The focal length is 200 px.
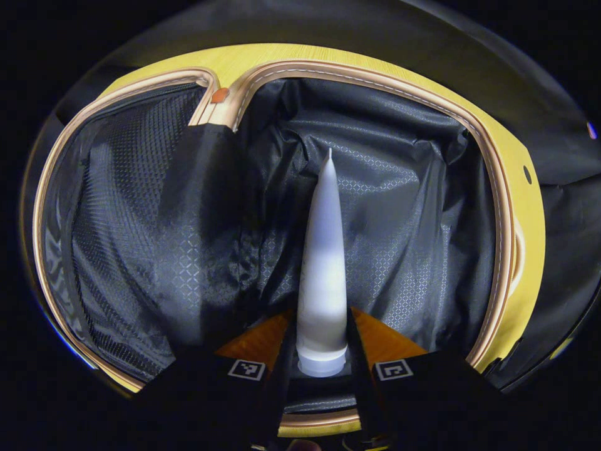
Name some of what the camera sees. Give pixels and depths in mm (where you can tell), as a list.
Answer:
- suitcase (493,188): 107 mm
- mesh pocket (114,207)
- white tube (322,275)

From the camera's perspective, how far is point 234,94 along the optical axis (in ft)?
0.290

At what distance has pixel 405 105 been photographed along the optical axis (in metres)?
0.119

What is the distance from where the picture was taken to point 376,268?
0.145 m

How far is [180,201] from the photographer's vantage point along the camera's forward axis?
85 millimetres

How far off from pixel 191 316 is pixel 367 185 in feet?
0.516

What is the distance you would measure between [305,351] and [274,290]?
0.054 metres

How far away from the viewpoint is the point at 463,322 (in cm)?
11.8

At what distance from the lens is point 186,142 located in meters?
0.087

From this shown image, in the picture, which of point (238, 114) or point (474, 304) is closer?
point (238, 114)

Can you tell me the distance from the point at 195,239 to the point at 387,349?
0.112 meters

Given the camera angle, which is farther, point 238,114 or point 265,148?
point 265,148

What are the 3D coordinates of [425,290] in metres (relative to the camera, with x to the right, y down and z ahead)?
(0.112, 0.068, 0.146)

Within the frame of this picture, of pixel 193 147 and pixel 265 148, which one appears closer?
pixel 193 147

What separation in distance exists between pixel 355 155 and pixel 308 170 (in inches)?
1.68

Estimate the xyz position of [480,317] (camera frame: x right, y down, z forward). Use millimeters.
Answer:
(154, 94, 101)

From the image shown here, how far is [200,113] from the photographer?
0.283ft

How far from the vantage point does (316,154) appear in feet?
0.481
